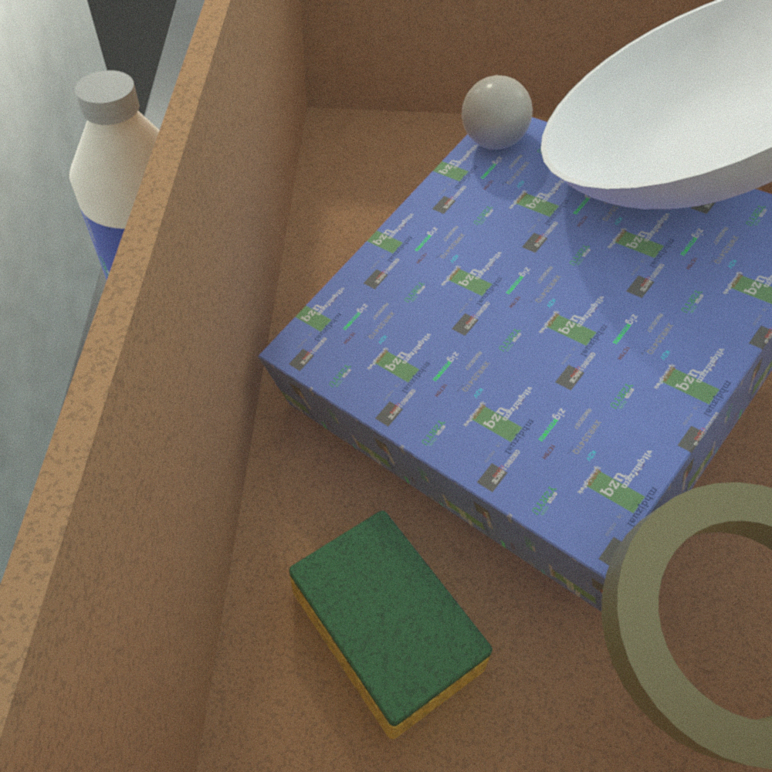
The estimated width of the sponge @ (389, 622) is 6.4 centimeters.
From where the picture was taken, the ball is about 46.0 centimeters away.
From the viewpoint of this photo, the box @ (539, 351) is 40.6 centimeters away.
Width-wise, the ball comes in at 4.2 centimeters.
